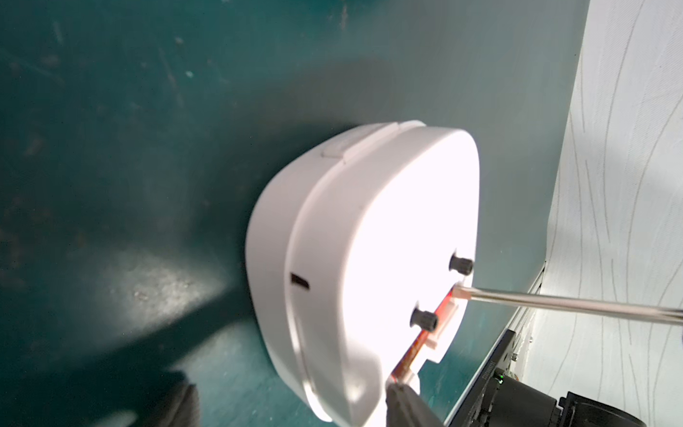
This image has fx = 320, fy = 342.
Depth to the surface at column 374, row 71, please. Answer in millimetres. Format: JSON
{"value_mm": 130}

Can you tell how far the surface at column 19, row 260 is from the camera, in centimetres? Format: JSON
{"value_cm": 5.2}

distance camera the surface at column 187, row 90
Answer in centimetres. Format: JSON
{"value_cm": 7.3}

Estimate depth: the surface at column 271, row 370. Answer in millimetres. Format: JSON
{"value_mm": 114}

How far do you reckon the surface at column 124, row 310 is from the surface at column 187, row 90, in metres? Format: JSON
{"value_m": 0.051}

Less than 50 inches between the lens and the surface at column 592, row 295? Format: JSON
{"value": true}

